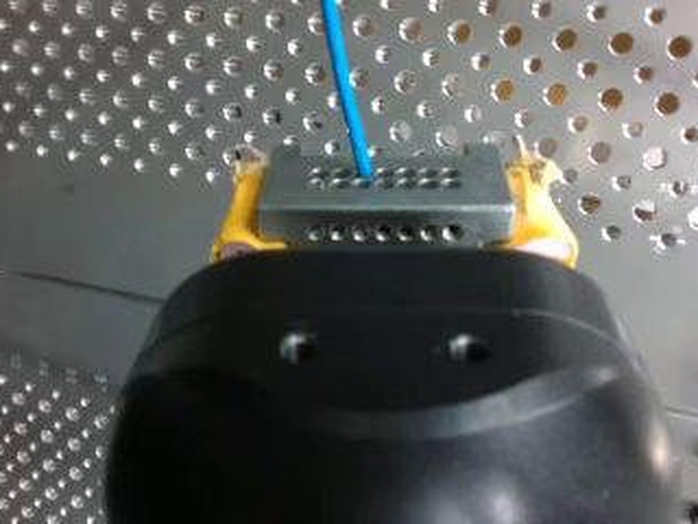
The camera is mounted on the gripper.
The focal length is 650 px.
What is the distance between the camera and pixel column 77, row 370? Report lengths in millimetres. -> 374 mm.
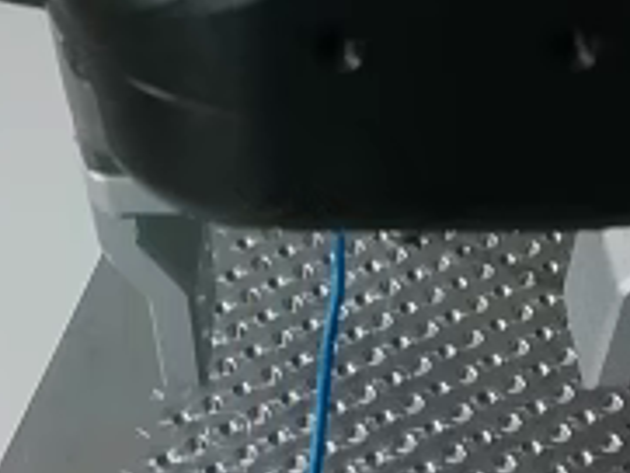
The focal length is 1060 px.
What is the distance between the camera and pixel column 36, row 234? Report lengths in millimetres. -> 1542 mm.
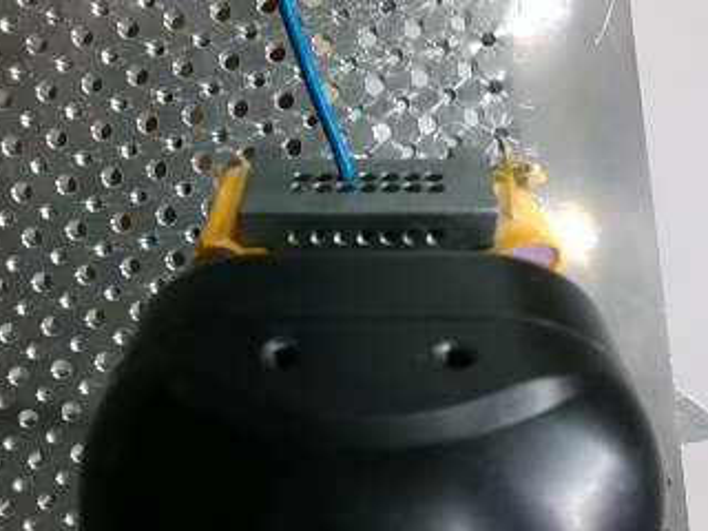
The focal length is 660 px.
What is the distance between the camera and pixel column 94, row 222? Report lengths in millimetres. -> 291 mm.
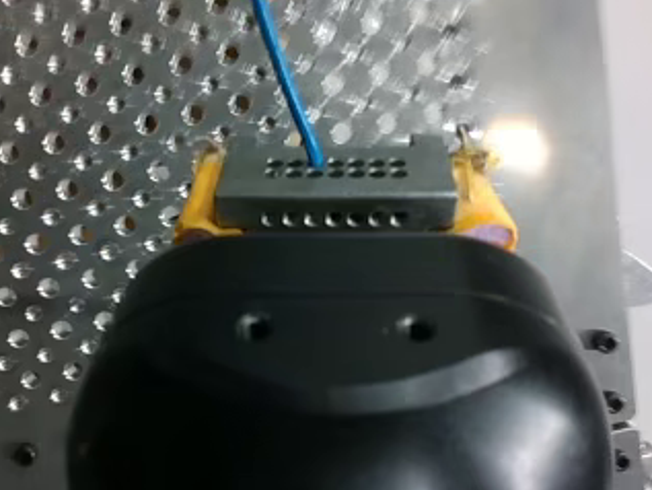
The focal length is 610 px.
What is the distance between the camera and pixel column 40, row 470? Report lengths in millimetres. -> 287 mm.
